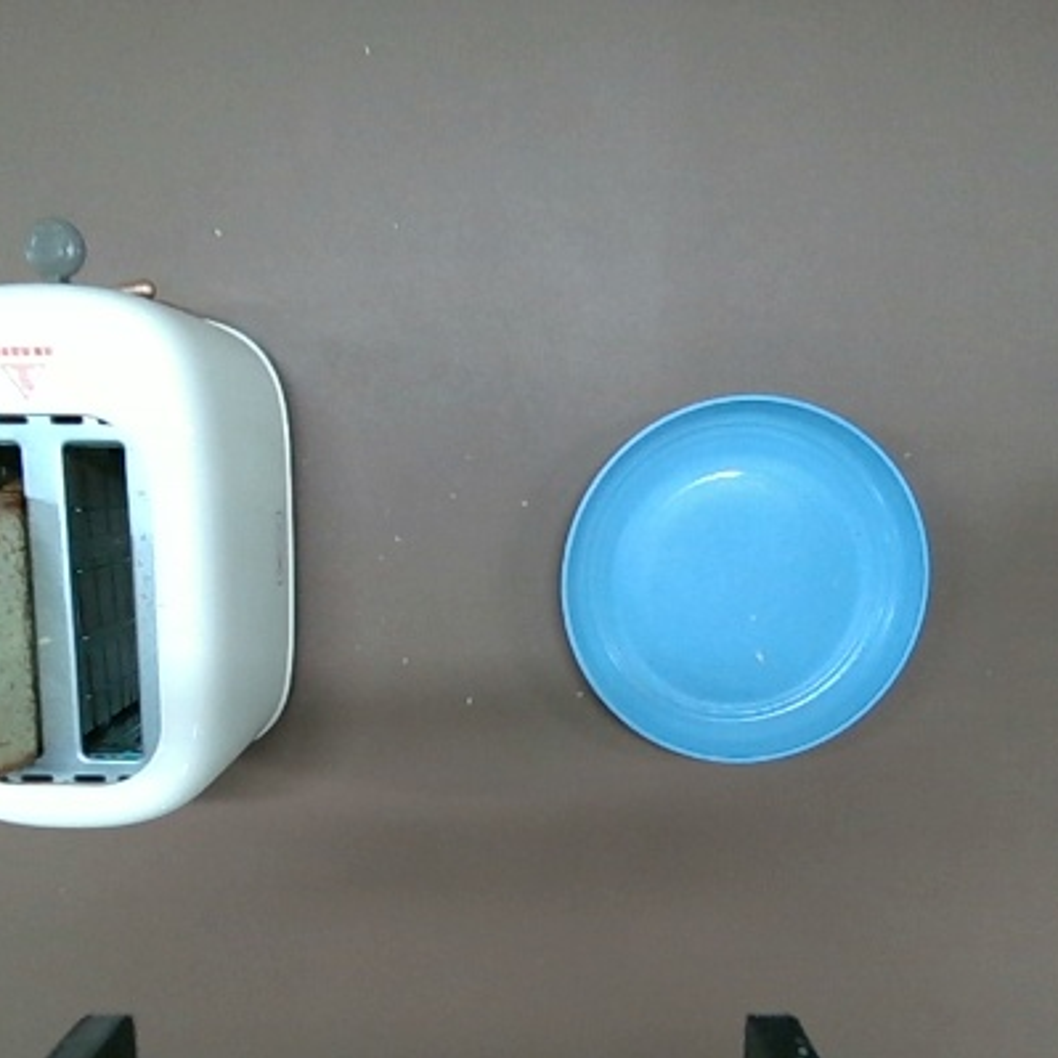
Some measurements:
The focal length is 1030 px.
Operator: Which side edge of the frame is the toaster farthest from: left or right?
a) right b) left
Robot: a
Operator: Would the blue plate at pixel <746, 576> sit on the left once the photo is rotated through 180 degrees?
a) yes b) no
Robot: a
